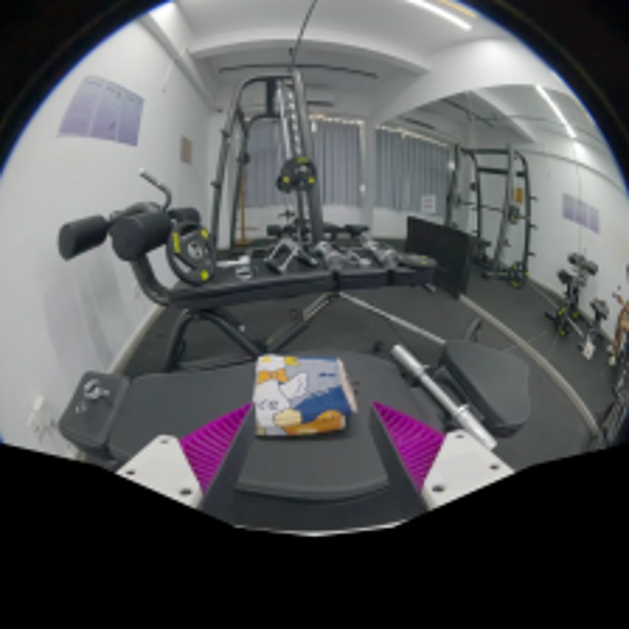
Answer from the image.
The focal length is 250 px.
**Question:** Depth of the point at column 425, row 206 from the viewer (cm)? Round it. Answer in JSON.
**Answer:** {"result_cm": 273}

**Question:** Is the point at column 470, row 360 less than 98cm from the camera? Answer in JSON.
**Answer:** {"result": true}

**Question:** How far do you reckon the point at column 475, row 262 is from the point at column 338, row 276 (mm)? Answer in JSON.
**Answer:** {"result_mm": 4192}

